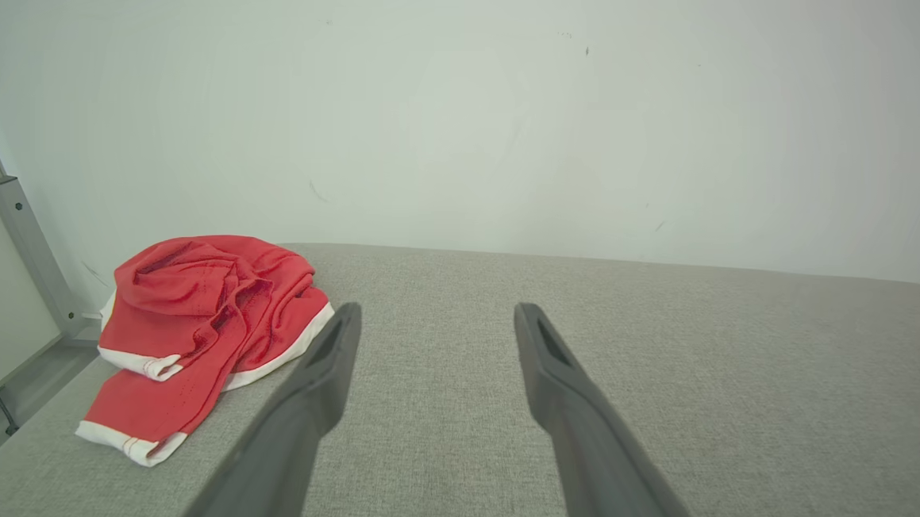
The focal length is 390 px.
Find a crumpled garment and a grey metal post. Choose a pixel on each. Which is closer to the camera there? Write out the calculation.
Crumpled garment: at (197, 317), depth ≈ 28.9 cm
Grey metal post: at (29, 253), depth ≈ 60.8 cm
Depths: 28.9 < 60.8
Answer: crumpled garment
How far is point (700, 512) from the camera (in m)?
0.197
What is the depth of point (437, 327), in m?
0.317
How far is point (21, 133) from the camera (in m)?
0.578
